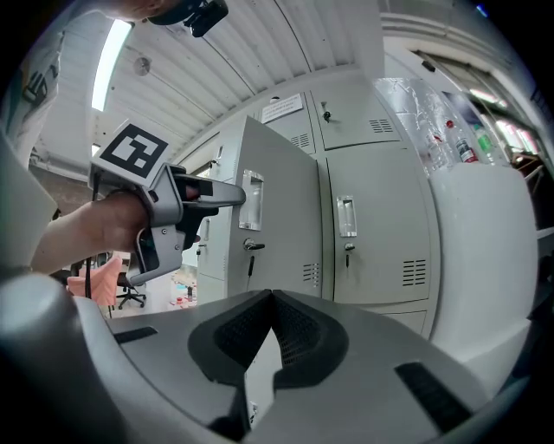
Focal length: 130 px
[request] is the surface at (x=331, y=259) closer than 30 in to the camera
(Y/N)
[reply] Y
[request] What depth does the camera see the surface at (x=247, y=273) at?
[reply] 6.9 in
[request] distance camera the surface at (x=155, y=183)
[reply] 3.7 in
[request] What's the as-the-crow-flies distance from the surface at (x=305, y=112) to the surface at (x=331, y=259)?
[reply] 22.9 in
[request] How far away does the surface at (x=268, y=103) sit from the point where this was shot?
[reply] 22.4 in
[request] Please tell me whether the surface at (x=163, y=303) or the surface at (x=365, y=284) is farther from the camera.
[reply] The surface at (x=163, y=303)
